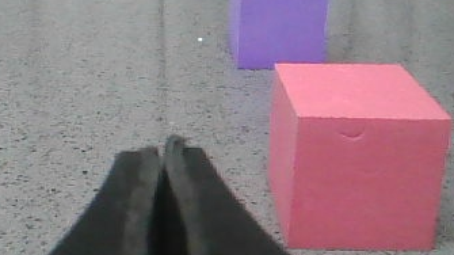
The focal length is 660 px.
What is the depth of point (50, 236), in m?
0.281
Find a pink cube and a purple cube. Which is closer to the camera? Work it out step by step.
Pink cube: pixel (358, 133), depth ≈ 25.7 cm
Purple cube: pixel (277, 7), depth ≈ 45.6 cm
Depths: 25.7 < 45.6
Answer: pink cube
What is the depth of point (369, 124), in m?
0.256
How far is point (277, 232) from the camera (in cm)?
28.5
